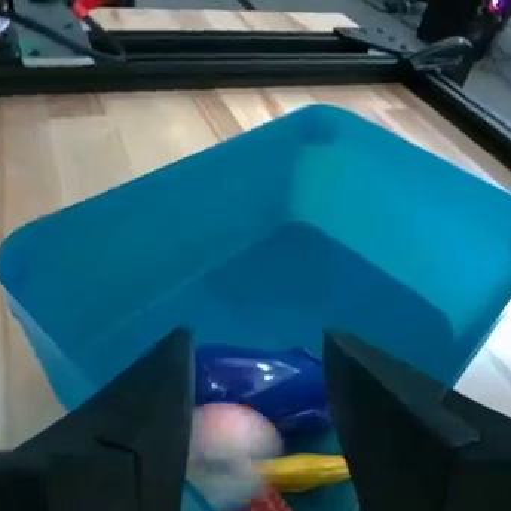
Input: Horizontally in the image, which side of the blue tupperware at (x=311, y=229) is the gripper on?
Output: left
Input: Regarding the picture, is the dark blue toy eggplant down or up from the blue tupperware?
Output: down
Input: gripper goes 0.02 meters forward, fingertips short of the dark blue toy eggplant? True or false?
Output: true
Input: Would 0.1 meters of travel straight ahead put the fingertips short of the blue tupperware? True or false?
Output: true
